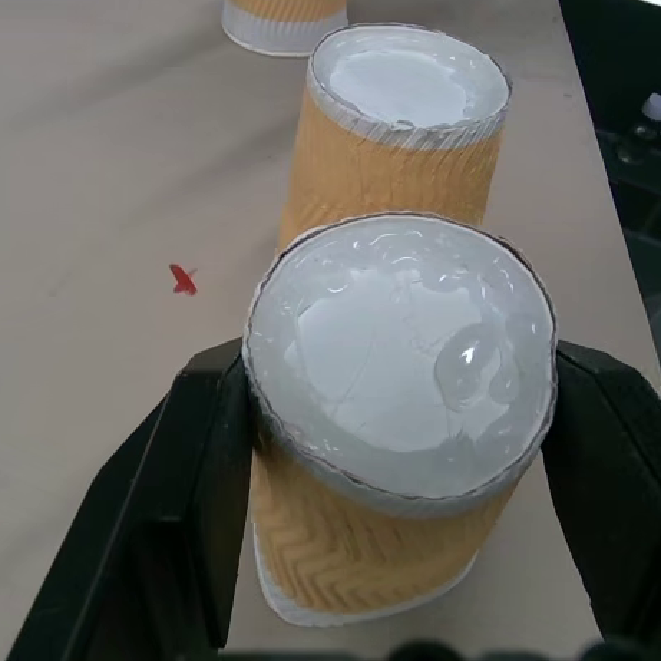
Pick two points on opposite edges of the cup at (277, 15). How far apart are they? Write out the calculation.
Real size: about 6.4 cm
Edge pixels: (222, 15), (346, 15)
Apparent size = 346 - 222 = 124 px
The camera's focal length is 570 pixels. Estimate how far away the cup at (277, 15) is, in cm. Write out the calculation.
Distance = focal length * real size / apparent size = 570 * 6.4 / 124 = 29.4 cm
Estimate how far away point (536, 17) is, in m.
0.352
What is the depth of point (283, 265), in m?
0.095
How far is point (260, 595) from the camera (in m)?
0.129
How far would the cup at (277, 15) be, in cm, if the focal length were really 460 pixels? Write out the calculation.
Distance = focal length * real size / apparent size = 460 * 6.4 / 124 = 23.7 cm
